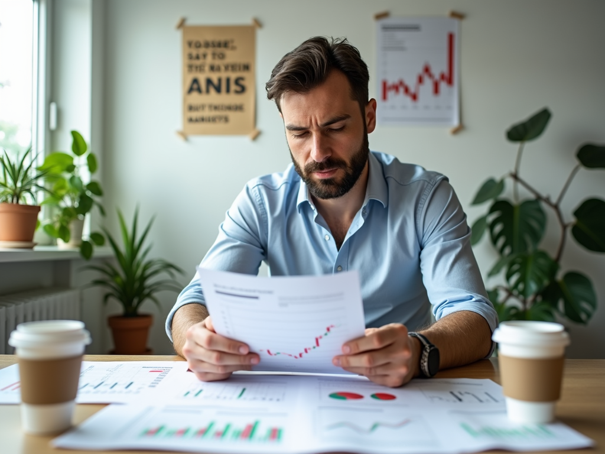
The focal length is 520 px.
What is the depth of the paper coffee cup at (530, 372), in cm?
71.2
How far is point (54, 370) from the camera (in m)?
0.690
